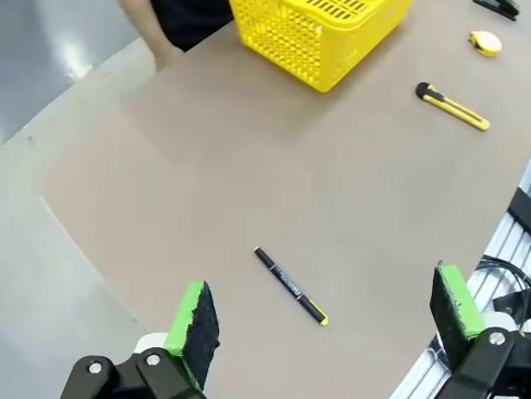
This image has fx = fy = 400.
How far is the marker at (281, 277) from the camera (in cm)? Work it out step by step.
Real size ≈ 13.6 cm
Endpoints: (253, 249), (327, 323)
Apparent size = √((327 - 253)² + (323 - 249)²) = 105 px
Depth = focal length · real size / apparent size = 400 · 13.6 / 105 = 51.8 cm
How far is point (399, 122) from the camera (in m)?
0.640
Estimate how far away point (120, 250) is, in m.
0.500
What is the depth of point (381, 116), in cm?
64.4
